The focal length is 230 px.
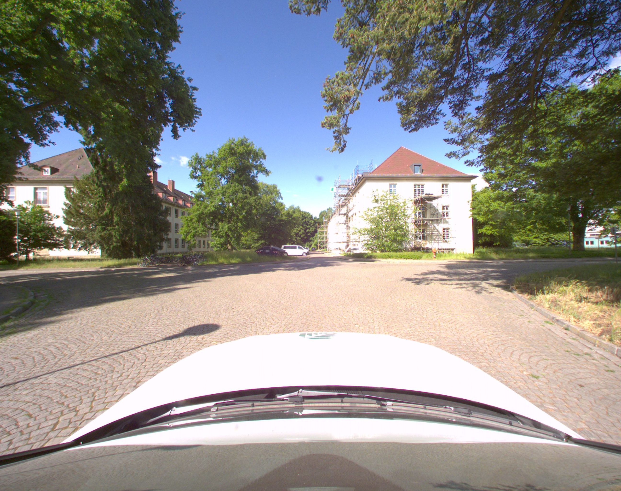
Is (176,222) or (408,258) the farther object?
(176,222)

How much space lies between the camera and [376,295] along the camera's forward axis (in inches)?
286

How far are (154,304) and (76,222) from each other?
28262 millimetres

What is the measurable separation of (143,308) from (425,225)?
3723 centimetres

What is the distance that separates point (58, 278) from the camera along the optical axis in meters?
14.1

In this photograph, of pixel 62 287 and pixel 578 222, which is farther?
pixel 578 222

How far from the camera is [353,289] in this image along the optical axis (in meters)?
8.29

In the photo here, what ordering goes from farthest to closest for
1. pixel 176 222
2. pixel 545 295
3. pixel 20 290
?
pixel 176 222, pixel 20 290, pixel 545 295

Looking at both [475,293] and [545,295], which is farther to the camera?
[475,293]

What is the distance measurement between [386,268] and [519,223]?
60.6 ft

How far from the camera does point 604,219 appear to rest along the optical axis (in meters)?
25.3

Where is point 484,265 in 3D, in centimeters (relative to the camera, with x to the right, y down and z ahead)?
(1292, 156, 1766)

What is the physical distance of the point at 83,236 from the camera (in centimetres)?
2451

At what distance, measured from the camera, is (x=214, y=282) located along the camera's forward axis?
10986mm

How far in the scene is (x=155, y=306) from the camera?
6.40m

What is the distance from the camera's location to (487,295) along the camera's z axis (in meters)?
7.36

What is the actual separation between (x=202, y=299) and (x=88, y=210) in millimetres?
28693

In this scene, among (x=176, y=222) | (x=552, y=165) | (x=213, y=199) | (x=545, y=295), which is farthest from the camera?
(x=176, y=222)

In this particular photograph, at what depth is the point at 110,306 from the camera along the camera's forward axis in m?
6.77

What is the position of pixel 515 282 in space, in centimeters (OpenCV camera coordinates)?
(723, 136, 837)

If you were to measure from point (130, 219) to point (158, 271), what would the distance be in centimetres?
1299

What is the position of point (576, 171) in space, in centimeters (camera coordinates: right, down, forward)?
(570, -155, 506)

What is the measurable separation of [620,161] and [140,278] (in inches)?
722
